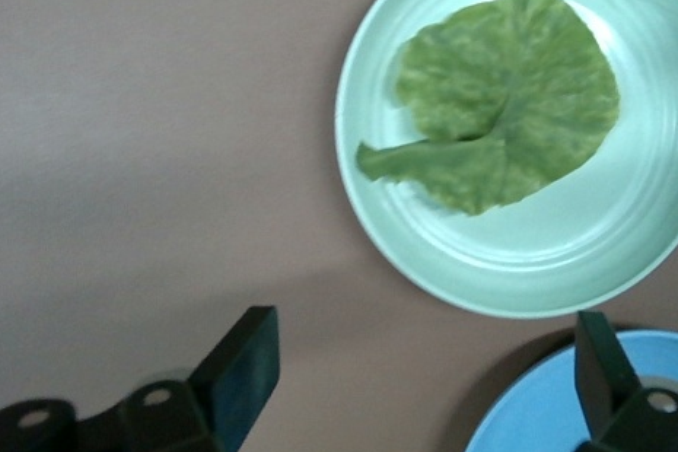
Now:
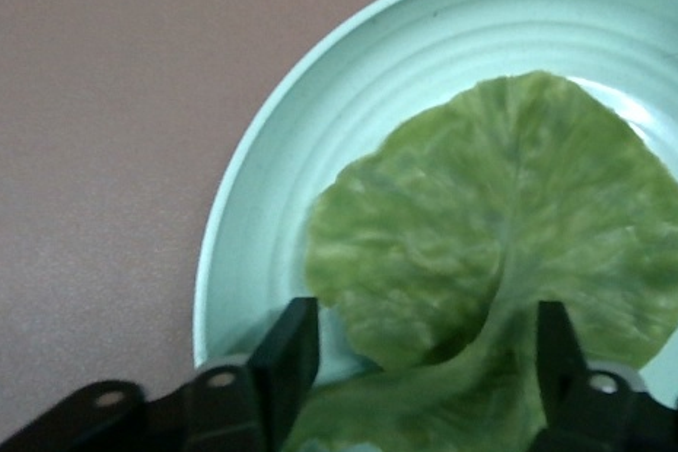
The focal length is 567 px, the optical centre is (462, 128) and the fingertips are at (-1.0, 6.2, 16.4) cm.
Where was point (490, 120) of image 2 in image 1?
[515, 16]
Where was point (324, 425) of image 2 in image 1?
[396, 166]
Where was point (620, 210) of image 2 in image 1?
[577, 84]
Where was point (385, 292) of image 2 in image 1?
[437, 104]
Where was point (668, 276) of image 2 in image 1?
[596, 125]
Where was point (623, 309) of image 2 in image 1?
[567, 138]
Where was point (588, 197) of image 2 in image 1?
[561, 72]
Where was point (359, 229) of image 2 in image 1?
[428, 65]
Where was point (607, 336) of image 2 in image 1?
[555, 151]
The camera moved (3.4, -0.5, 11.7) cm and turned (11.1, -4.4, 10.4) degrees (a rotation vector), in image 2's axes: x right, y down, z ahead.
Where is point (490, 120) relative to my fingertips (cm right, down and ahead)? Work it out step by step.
Same point in image 1: (515, 16)
Lens distortion: small
With the camera's turn undone = (515, 16) rotated by (-11.1, 4.4, -10.4) degrees = (547, 115)
Parallax in x = 547 - 490 = 57 px
Pixels from centre = 547 - 462 = 85 px
Depth = (focal length * move right - pixels from centre * move ahead) / parallax = (567 * 3.4 - 85 * 11.7) / 57 = (1927.8 - 994.5) / 57 = 933.3 / 57 = 16.4 cm
Right of the camera = (x - centre x) * depth / focal length = (490 - 462) * 16.4 / 567 = 0.8 cm
Down from the camera = (y - centre y) * depth / focal length = (120 - 128) * 16.4 / 567 = -0.2 cm
From the fingertips = (right, down, depth) - fingertips = (0.8, -0.2, 16.4) - (-1.0, 6.2, 16.4) = (1.8, -6.4, 0.0) cm
Is that point where the fingertips would close? no
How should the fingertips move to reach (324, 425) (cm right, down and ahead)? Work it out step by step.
Same point in image 1: (396, 166)
Lens distortion: small
With the camera's turn undone = (396, 166) rotated by (-11.1, 4.4, -10.4) degrees = (457, 286)
Parallax in y = 286 - 425 = -139 px
Pixels from centre = 286 - 128 = 158 px
Depth = (focal length * move down - pixels from centre * move ahead) / parallax = (567 * (-0.5) - 158 * 11.7) / (-139) = (-283.5 - 1848.6) / (-139) = -2132.1 / (-139) = 15.3 cm
Right of the camera = (x - centre x) * depth / focal length = (324 - 462) * 15.3 / 567 = -3.7 cm
Down from the camera = (y - centre y) * depth / focal length = (425 - 128) * 15.3 / 567 = 8.0 cm
From the fingertips = (right, down, depth) - fingertips = (-3.7, 8.0, 15.3) - (-1.0, 6.2, 16.4) = (-2.7, 1.8, -1.1) cm
Is that point where the fingertips would close? maybe
